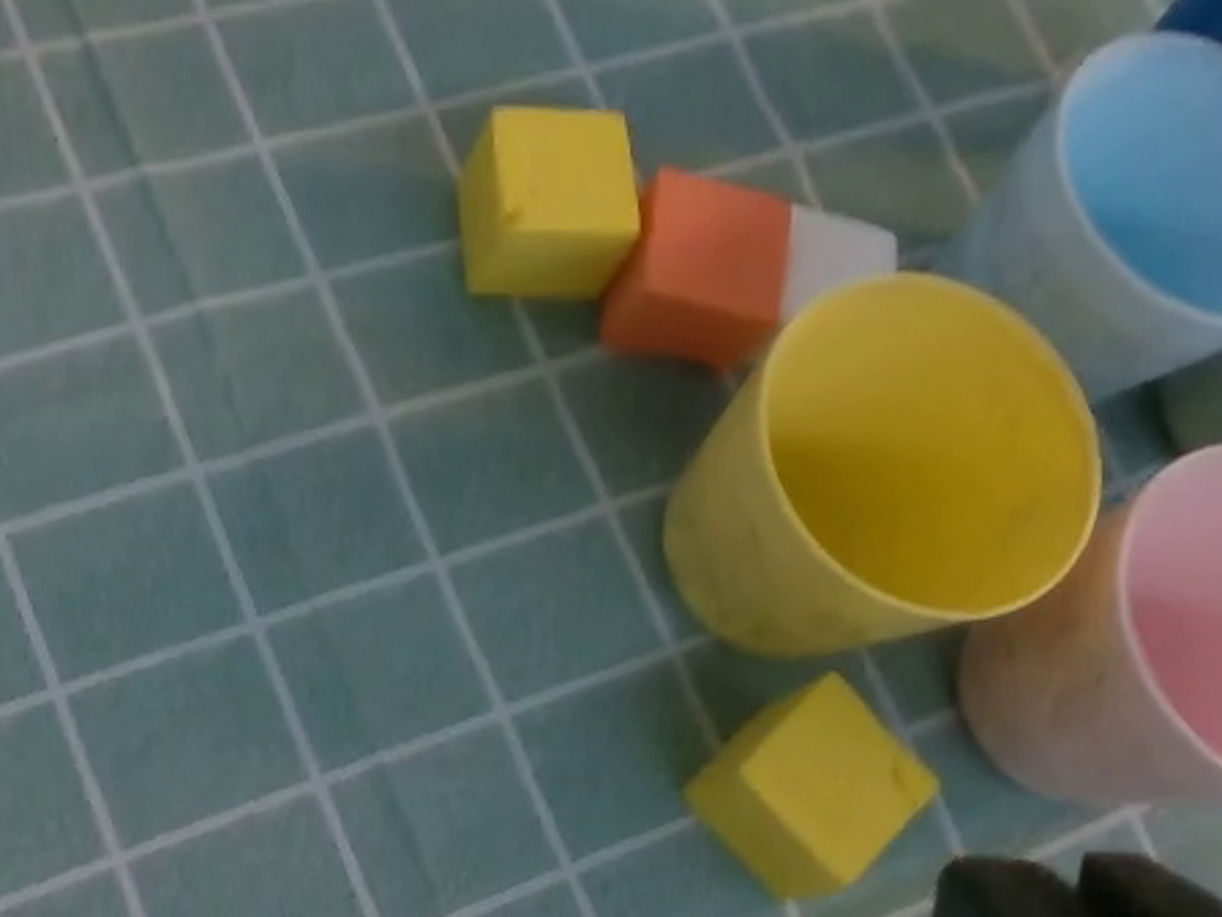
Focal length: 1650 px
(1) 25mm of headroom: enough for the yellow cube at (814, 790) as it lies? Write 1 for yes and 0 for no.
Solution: 0
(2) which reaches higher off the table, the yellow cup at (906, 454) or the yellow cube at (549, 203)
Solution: The yellow cup is taller.
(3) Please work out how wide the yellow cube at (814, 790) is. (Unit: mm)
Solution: About 45mm across.
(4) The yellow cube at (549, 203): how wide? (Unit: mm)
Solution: My estimate is 45mm.
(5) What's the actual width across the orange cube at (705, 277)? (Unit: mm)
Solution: Roughly 38mm.
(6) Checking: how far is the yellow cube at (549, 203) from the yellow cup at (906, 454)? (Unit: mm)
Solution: Around 105mm.
